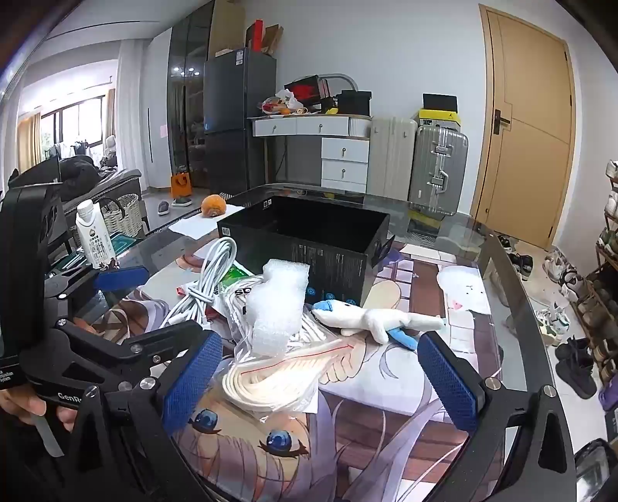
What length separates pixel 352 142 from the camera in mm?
1445

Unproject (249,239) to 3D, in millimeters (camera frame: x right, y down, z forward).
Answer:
(-76, -31, 244)

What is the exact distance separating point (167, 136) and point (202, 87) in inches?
33.42

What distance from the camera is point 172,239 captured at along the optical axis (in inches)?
15.35

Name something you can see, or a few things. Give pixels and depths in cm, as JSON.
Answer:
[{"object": "mat", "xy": [347, 436], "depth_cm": 13.4}, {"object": "white plush toy", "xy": [380, 319], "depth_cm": 19.7}]

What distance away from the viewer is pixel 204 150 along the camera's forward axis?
2.081m

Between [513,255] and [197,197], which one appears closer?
[513,255]

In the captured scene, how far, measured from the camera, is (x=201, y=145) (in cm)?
206.0

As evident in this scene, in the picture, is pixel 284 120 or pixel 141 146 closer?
pixel 284 120

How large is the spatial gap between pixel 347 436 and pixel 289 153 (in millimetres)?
2334

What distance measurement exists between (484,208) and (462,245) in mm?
1729

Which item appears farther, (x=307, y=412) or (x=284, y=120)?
(x=284, y=120)

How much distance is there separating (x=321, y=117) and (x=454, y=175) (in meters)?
0.972

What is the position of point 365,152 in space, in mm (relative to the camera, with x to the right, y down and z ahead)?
(302, -776, 1446)

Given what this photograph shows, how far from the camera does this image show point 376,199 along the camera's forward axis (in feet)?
2.027

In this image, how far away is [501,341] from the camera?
0.198m

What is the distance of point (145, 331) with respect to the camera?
0.200 meters

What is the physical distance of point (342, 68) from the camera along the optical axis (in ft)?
4.834
